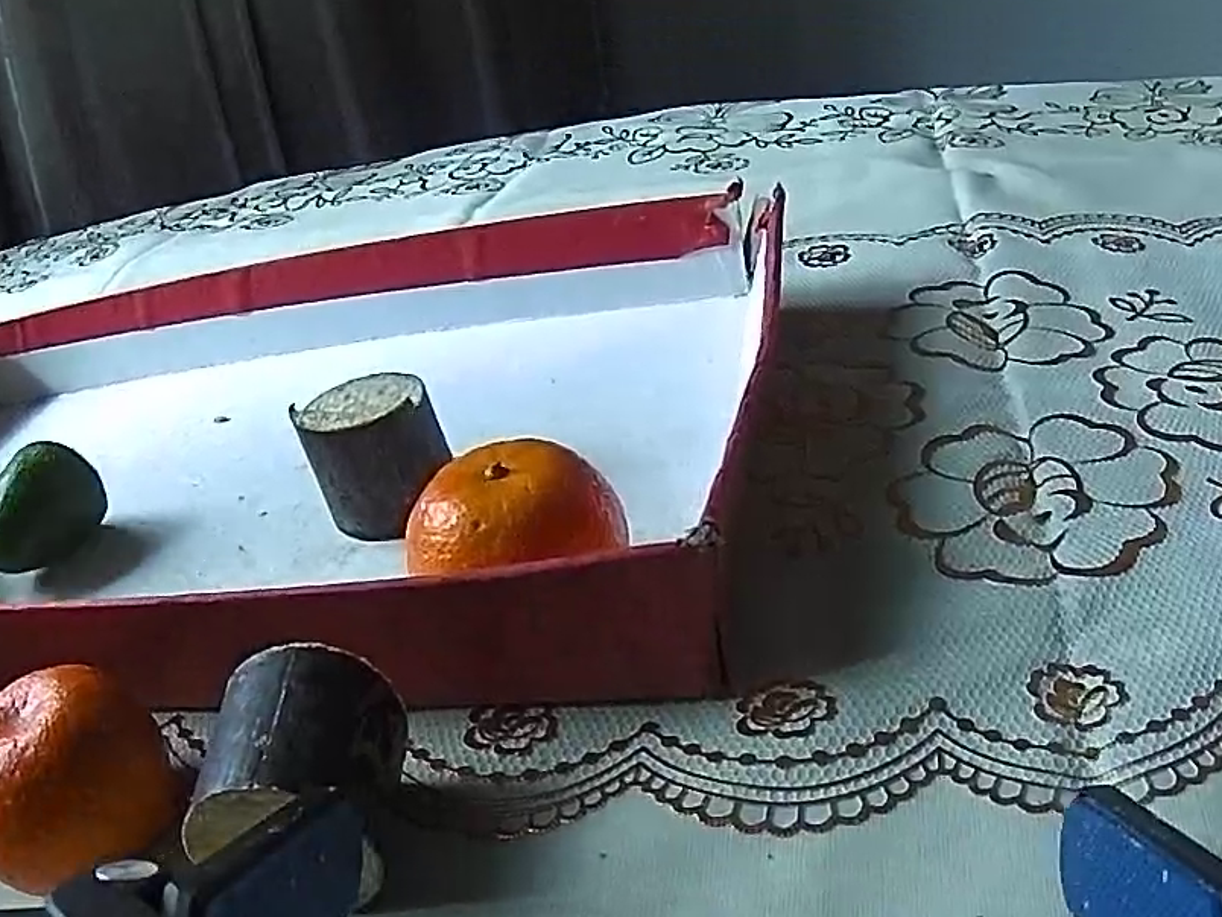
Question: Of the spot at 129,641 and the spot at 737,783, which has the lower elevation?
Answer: the spot at 737,783

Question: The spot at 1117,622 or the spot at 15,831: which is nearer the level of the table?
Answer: the spot at 1117,622

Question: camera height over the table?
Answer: 139 mm

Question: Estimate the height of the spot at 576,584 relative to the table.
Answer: 29 mm

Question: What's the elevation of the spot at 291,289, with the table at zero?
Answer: 25 mm

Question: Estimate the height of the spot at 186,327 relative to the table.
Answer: 19 mm

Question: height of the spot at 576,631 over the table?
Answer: 18 mm

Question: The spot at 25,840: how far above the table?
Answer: 19 mm

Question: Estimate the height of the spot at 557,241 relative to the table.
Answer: 27 mm

